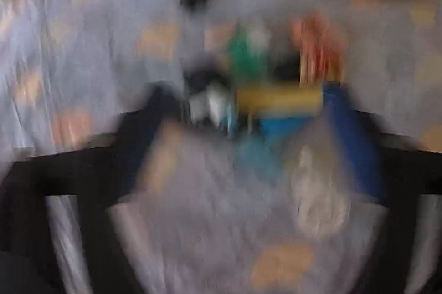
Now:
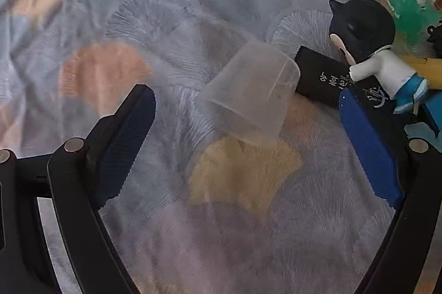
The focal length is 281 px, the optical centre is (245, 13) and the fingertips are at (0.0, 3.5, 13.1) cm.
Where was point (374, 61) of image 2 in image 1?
[204, 105]
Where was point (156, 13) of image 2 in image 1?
[94, 91]
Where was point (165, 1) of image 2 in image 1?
[97, 82]
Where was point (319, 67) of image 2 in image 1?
[179, 110]
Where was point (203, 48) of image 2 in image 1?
[120, 105]
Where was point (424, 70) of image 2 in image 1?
[257, 101]
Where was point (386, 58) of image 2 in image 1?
[211, 101]
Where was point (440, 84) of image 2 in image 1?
[272, 107]
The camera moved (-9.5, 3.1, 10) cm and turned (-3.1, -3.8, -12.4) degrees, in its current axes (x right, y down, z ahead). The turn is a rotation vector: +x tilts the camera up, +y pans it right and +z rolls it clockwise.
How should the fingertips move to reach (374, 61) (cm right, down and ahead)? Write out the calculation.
Same point in image 1: (204, 105)
Lens distortion: too large to triangulate
Depth ≈ 12.5 cm
Right of the camera ≈ 6.3 cm
Down from the camera ≈ 2.3 cm
From the fingertips = (right, down, depth) - fingertips = (6.3, 2.3, 12.5) - (0.0, 3.5, 13.1) = (6.3, -1.2, -0.6) cm
Between the fingers? no
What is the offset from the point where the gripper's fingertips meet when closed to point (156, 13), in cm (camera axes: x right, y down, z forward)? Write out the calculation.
Same point in image 1: (94, 91)
Lens distortion: too large to triangulate
Depth ≈ 15.9 cm
Right of the camera ≈ -5.2 cm
Down from the camera ≈ 0.0 cm
From the fingertips = (right, down, depth) - fingertips = (-5.2, 0.0, 15.9) - (0.0, 3.5, 13.1) = (-5.2, -3.5, 2.8) cm
Between the fingers? no
